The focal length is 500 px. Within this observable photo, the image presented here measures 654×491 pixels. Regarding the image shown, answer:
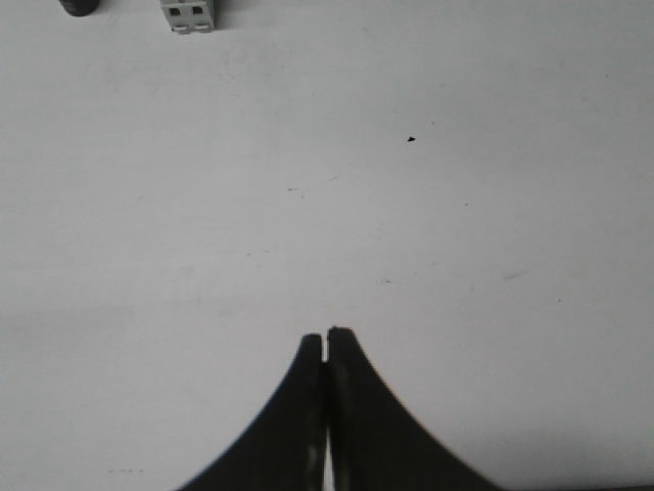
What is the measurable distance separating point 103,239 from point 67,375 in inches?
3.60

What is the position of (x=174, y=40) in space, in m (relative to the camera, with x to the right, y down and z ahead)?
(-0.122, -0.157, 0.414)

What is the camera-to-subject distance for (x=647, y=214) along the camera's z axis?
0.350 meters

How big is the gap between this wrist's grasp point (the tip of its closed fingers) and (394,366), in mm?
210

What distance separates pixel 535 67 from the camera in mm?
396

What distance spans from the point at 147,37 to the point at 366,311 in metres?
0.285

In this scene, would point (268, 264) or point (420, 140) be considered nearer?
point (268, 264)

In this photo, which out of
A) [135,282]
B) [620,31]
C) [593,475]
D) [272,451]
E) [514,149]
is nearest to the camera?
[272,451]

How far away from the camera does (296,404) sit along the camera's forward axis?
0.270 ft

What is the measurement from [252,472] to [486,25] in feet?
1.393

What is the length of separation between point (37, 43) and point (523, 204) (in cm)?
40.2

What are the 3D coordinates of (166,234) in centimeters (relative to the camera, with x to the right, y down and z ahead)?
(-11.0, 0.1, 35.2)

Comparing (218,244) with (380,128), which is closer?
(218,244)

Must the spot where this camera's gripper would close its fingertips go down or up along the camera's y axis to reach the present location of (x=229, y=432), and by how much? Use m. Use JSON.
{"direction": "down", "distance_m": 0.088}

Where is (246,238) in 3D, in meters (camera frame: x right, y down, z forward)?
(-0.054, 0.004, 0.350)

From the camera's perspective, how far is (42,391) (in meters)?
0.316

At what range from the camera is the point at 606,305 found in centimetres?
32.7

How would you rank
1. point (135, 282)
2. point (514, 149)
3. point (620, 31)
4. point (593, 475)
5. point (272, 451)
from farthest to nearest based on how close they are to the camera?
point (620, 31) > point (514, 149) > point (135, 282) > point (593, 475) > point (272, 451)

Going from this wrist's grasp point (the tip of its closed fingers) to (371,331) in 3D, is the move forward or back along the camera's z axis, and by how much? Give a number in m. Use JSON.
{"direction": "forward", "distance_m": 0.208}

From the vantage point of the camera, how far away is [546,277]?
335mm

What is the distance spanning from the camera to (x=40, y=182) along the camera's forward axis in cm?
36.9

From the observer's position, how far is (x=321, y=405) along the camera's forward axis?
3.42 inches

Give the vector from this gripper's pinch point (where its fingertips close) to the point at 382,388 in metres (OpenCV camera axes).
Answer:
(0.007, -0.005, -0.029)

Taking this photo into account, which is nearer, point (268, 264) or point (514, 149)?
point (268, 264)

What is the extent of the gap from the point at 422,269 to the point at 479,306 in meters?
0.043

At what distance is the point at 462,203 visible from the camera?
35.6cm

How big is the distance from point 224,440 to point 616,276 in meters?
0.272
